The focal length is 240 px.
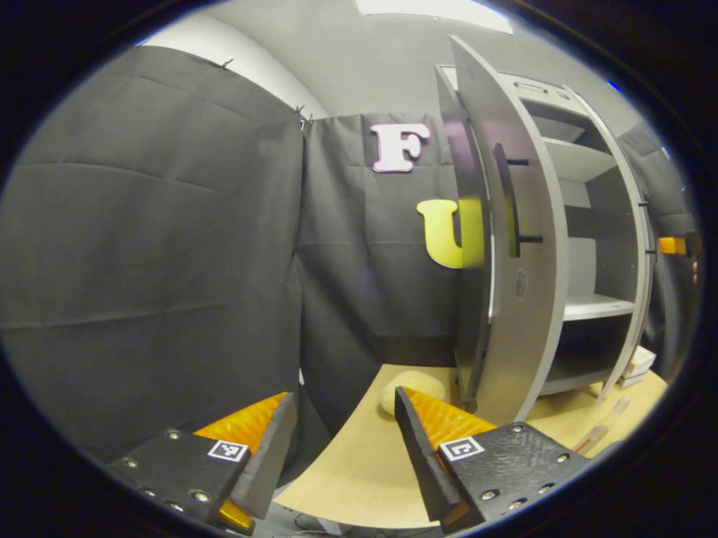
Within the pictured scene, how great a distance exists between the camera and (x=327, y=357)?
3.709 ft

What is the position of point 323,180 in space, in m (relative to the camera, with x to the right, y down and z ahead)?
(-0.184, -0.538, 1.188)

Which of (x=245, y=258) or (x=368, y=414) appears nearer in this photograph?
(x=368, y=414)

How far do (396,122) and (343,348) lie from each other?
4.953ft

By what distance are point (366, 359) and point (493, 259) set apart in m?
0.872

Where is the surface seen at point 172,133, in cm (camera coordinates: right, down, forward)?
(-61.4, -52.8, 48.6)

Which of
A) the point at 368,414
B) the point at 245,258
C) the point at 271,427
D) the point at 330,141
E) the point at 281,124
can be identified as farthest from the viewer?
the point at 330,141

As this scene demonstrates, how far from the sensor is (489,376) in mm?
398

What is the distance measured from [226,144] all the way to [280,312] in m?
0.848

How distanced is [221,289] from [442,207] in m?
0.972

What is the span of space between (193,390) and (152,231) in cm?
58.5

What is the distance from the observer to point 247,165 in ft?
2.755

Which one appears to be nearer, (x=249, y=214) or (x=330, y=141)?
(x=249, y=214)

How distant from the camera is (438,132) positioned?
1.128 metres

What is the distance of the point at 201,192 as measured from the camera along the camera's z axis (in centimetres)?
64.4

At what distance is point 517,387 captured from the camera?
0.248 m

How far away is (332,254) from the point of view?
1.123 metres

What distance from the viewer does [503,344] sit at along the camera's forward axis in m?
0.362

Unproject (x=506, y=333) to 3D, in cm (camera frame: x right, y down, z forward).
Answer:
(26.5, 12.8, 35.4)

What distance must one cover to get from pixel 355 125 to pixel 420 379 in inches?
60.74

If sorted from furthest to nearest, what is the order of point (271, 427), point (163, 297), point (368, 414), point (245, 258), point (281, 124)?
point (281, 124)
point (245, 258)
point (368, 414)
point (163, 297)
point (271, 427)

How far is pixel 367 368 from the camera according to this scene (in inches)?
43.70

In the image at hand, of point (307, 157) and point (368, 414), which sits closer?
point (368, 414)
